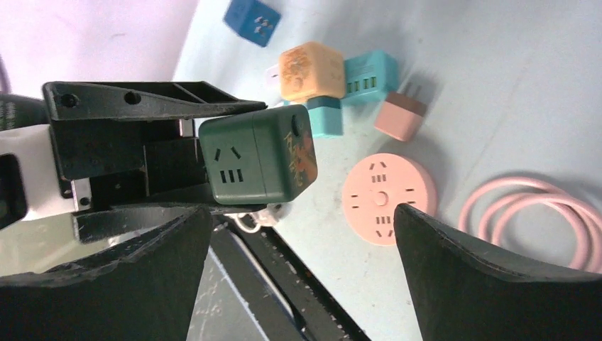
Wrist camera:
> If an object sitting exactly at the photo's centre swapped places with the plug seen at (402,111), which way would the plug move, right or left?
left
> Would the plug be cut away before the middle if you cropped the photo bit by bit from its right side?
yes
